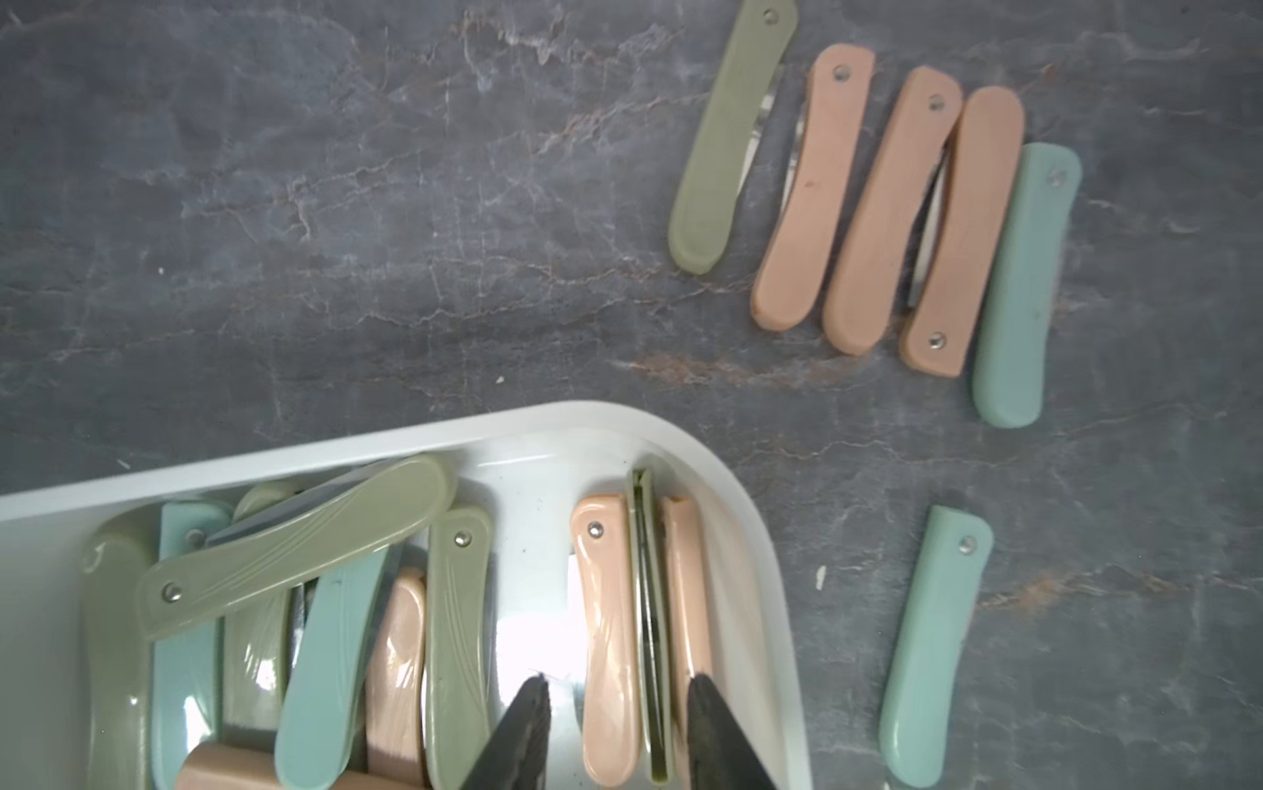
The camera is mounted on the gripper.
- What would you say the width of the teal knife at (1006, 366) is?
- 23 mm
